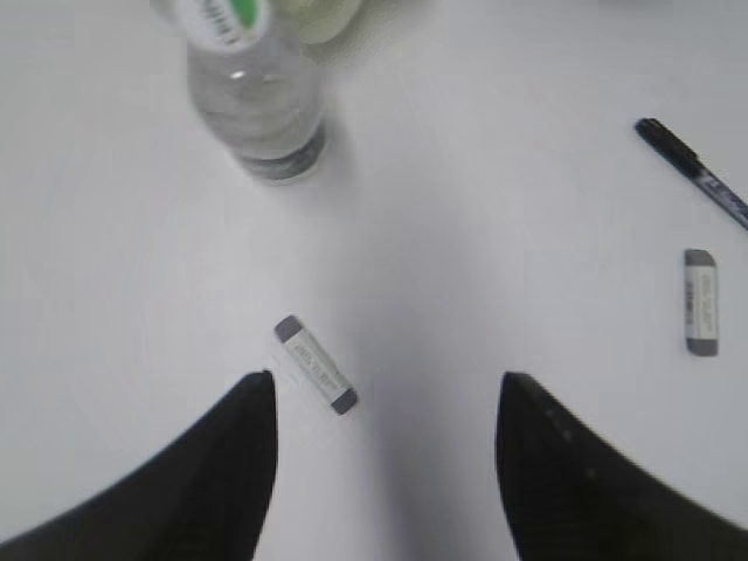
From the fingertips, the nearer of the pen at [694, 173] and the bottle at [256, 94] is the bottle.
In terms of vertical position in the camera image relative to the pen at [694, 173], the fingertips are further down.
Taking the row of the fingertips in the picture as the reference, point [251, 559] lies below it.
